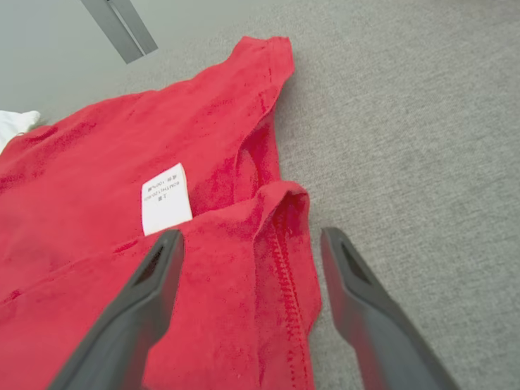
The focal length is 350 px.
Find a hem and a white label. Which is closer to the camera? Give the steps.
Hem: pixel (291, 290), depth ~ 13.8 cm
White label: pixel (165, 196), depth ~ 17.8 cm
Depths: 13.8 < 17.8
Closer to the camera: hem
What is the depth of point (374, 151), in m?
0.173
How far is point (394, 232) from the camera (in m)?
0.146
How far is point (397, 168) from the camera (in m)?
0.162
